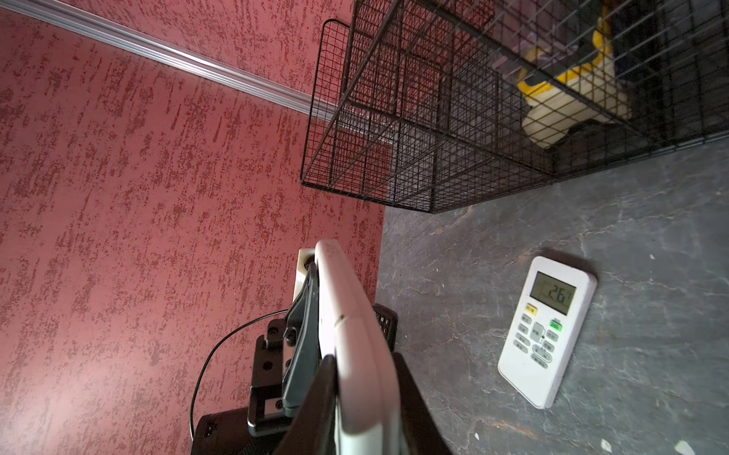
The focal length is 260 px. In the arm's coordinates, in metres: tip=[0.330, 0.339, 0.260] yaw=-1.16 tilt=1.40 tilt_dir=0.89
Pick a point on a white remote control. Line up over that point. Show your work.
White remote control: at (558, 291)
Where the gripper would land: (709, 381)
Gap right in the image ≈ -0.054 m
Gap up in the image ≈ 0.073 m
Image right, in the arm's axes = (cos(yaw), sin(yaw)) = (cos(-1.16), sin(-1.16)) = (0.399, -0.917)
Image up, in the arm's axes = (-sin(yaw), cos(yaw)) = (0.917, 0.399)
Move = gap right × image right + gap up × image up = -0.054 × (0.399, -0.917) + 0.073 × (0.917, 0.399) = (0.045, 0.079) m
Goal = tip + move = (0.330, 0.339) + (0.045, 0.079) = (0.375, 0.418) m
Length of the move = √(0.045² + 0.079²) = 0.091 m
Lined up before moving (within 0.02 m)? 0.091 ≥ 0.02, so no
